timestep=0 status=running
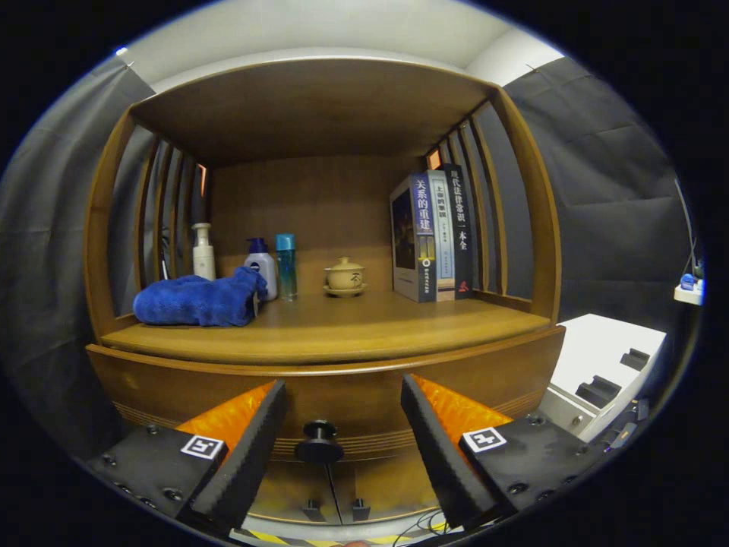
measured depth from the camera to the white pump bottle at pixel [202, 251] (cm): 42.2
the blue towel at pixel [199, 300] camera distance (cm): 24.7
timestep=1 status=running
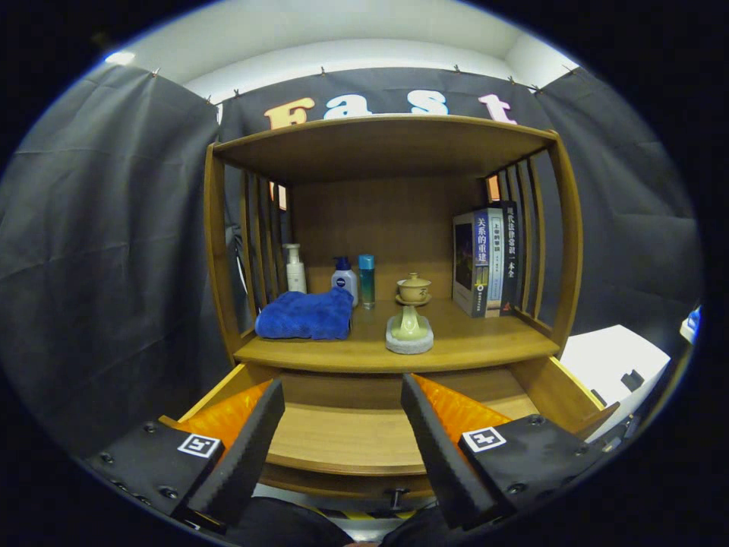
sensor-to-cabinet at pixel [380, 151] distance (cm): 42.5
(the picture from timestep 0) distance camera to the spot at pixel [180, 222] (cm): 37.8
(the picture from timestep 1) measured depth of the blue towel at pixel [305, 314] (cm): 40.2
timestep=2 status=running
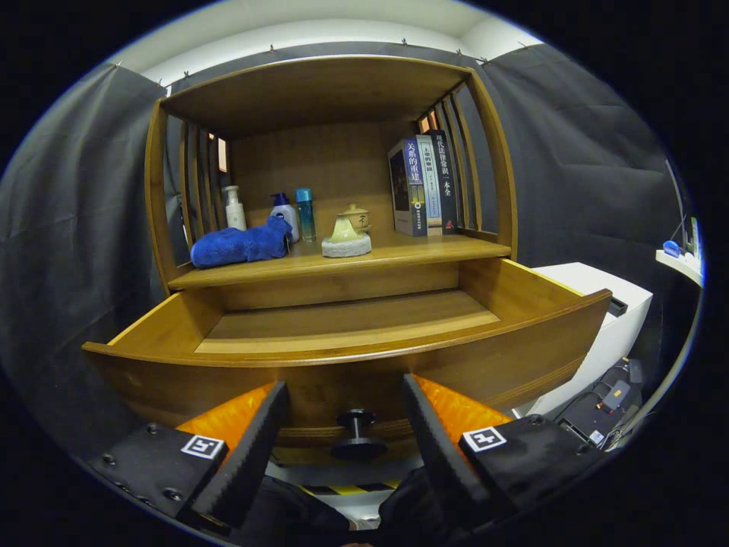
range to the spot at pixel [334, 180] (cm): 62.6
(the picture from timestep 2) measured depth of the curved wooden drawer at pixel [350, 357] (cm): 13.5
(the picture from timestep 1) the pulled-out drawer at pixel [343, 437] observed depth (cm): 29.5
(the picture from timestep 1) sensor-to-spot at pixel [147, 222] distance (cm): 63.7
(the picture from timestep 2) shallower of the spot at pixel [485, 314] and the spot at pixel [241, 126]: spot at pixel [485, 314]
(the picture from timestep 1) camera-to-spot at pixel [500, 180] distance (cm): 50.3
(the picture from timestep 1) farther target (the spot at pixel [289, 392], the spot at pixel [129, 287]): spot at pixel [129, 287]
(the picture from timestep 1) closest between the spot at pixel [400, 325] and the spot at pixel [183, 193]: spot at pixel [400, 325]
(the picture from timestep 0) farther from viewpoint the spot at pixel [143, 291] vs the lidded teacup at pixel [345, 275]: lidded teacup at pixel [345, 275]
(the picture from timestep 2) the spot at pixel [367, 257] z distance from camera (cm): 35.0
